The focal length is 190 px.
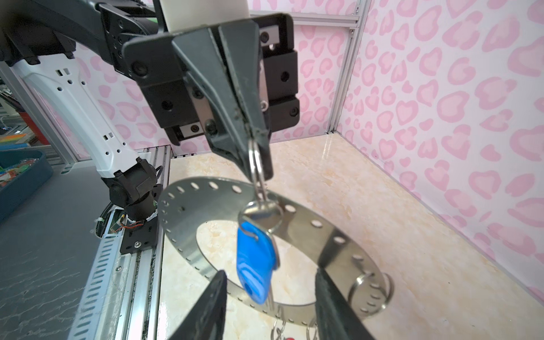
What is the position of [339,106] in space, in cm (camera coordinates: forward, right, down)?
(86.7, 31.6, -27.1)

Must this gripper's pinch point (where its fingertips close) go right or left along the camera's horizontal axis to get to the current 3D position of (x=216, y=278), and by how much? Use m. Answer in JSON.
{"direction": "left", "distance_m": 0.023}

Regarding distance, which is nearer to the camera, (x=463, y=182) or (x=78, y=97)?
(x=78, y=97)

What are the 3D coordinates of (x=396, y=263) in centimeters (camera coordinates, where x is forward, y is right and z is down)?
(42.7, 28.3, 19.5)

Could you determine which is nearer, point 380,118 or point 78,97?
point 78,97

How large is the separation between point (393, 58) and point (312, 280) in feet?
2.207

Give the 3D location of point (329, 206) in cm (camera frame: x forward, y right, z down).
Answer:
(54.4, 16.9, 9.6)

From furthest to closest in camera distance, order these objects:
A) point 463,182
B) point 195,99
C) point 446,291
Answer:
point 463,182 > point 446,291 > point 195,99

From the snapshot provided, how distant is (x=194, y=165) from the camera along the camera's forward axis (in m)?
0.656

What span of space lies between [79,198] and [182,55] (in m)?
0.658

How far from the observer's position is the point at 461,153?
0.489 meters

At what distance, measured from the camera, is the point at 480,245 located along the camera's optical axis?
18.82 inches

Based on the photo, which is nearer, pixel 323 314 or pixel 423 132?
pixel 323 314

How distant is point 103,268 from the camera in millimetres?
390

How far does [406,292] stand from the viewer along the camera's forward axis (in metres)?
0.382

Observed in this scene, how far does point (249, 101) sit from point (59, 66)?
408 millimetres

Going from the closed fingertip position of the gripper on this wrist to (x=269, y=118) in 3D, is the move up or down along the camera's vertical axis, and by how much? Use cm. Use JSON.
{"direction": "up", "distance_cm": 8.6}

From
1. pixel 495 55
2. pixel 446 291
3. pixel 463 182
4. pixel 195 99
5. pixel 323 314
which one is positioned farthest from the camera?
pixel 463 182

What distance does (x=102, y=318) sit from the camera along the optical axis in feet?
1.077

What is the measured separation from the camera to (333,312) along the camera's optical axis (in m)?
0.068

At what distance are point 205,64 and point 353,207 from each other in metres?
0.550

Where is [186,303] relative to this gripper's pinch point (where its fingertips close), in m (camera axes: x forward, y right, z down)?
(0.258, -0.155, 0.179)

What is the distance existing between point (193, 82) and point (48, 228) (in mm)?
625

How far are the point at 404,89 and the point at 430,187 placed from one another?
0.293 metres

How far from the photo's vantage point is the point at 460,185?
502 millimetres

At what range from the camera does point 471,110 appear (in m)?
0.460

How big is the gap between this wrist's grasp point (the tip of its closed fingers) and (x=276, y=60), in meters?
0.128
